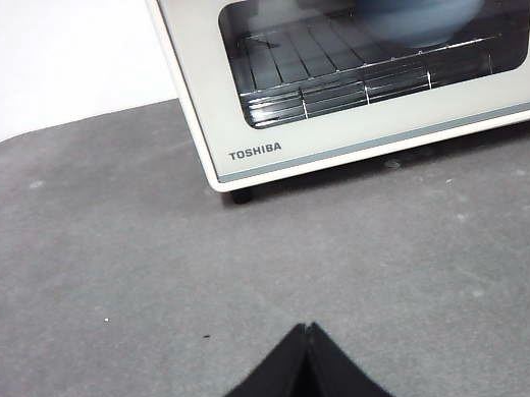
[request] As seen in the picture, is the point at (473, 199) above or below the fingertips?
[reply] The point at (473, 199) appears above the fingertips in the picture.
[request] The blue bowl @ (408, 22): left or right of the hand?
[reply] Confirmed: right.
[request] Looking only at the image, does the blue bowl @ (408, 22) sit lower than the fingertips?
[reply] No.
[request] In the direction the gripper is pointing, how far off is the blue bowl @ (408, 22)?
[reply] I'd say 25.0 centimeters.
